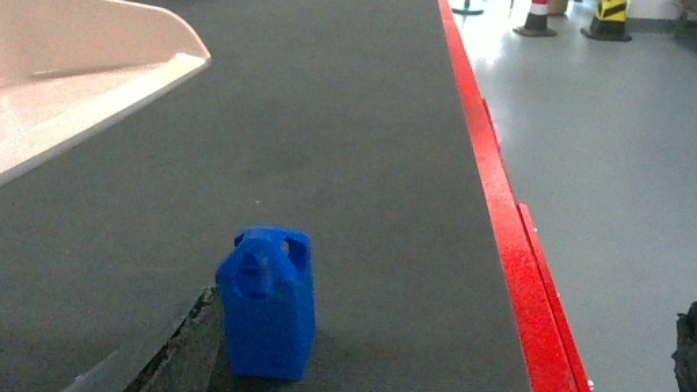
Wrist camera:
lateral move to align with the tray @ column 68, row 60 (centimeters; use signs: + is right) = -20.9
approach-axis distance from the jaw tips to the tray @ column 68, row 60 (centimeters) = 24.1
